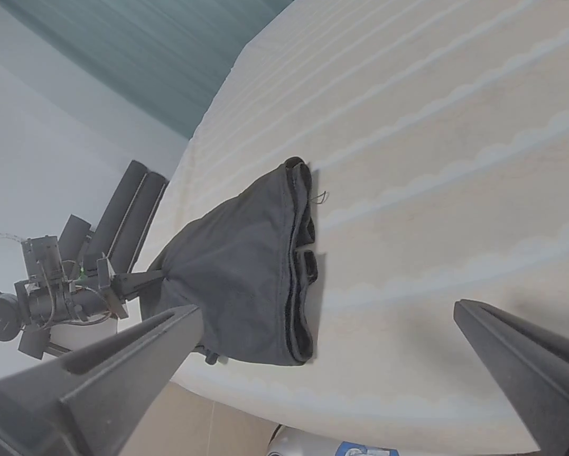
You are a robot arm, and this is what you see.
Operator: Which is farther away in this picture, point (x=185, y=298) or point (x=560, y=161)?
Robot: Point (x=185, y=298)
Operator: If you measured straight from point (x=560, y=161) to point (x=182, y=204) with a ruler, what would you get (cm)? Roughly is fine. Write numbers in words.
Robot: Sixty-nine centimetres
Operator: Could you estimate how far point (x=544, y=80) is from the camera (cm)? Roughly is fine. Write numbers in words.
Robot: Thirteen centimetres
Operator: Point (x=361, y=337) further away than point (x=245, y=59)? True or false?
Robot: False
Operator: What is the distance between the camera and point (x=301, y=118) (cm)? Roughly is fine. Write numbers in words.
Robot: Thirty-nine centimetres
